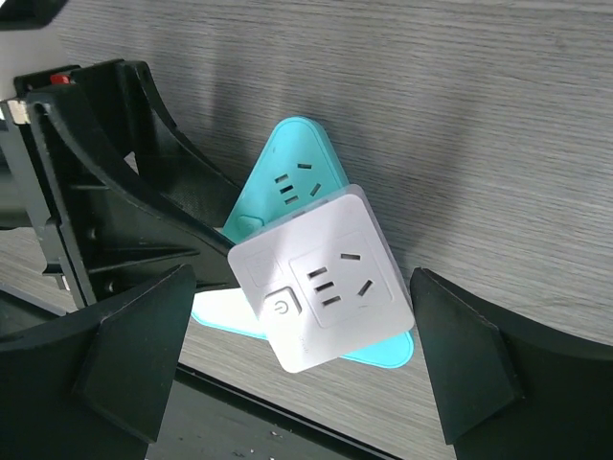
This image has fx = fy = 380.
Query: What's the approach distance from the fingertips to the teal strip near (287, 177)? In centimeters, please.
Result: The teal strip near (287, 177) lies ahead of the gripper tips, along the gripper axis, by 6.8 cm.
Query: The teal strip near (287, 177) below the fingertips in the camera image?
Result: No.
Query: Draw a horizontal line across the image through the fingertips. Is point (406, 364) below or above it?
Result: In the image, point (406, 364) is below the fingertips.
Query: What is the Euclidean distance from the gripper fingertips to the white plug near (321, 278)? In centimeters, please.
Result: Straight-line range from the fingertips to the white plug near (321, 278): 0.8 cm.
